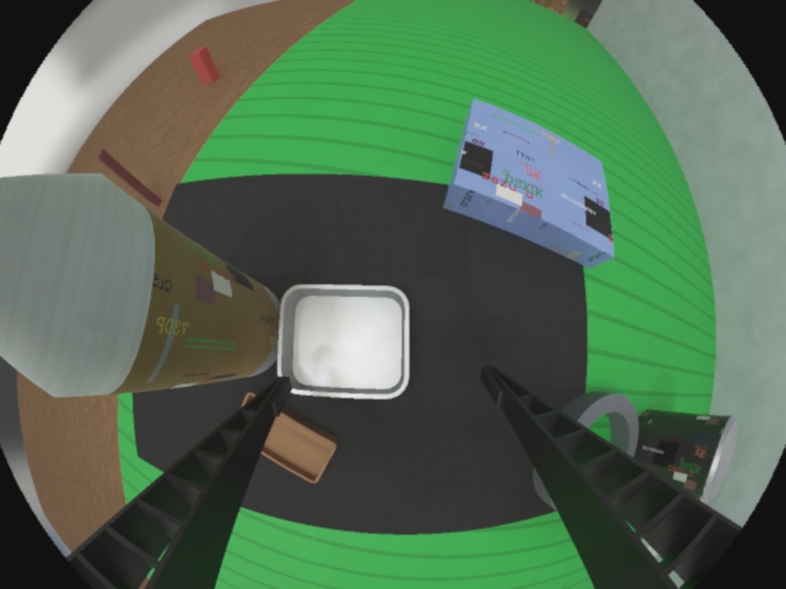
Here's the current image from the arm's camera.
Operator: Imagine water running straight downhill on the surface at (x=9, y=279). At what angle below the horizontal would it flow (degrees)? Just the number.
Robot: 62
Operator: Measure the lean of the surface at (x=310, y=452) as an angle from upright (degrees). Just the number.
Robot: 90
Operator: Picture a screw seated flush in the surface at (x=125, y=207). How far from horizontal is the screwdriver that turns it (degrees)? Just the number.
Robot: 0
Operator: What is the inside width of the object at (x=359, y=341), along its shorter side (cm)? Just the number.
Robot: 5.7
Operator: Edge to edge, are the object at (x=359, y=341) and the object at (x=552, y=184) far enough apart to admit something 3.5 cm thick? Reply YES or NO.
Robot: YES.
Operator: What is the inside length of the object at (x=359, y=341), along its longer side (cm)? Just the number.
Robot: 6.8
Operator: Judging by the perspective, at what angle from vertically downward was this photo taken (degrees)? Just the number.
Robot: 12
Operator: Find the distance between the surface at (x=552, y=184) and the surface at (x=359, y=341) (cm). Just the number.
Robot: 18.0
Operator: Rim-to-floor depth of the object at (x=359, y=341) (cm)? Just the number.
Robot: 2.1
